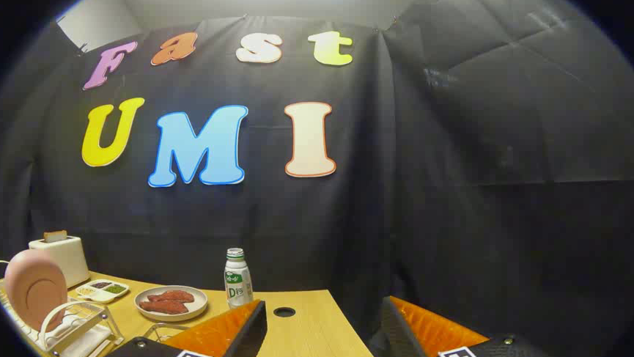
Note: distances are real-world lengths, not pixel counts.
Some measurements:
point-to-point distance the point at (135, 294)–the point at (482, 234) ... 95 cm
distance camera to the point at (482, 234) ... 47 cm
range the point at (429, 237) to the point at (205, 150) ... 76 cm
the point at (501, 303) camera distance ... 36 cm
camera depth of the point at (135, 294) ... 46 cm
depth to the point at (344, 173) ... 79 cm
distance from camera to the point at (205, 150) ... 73 cm
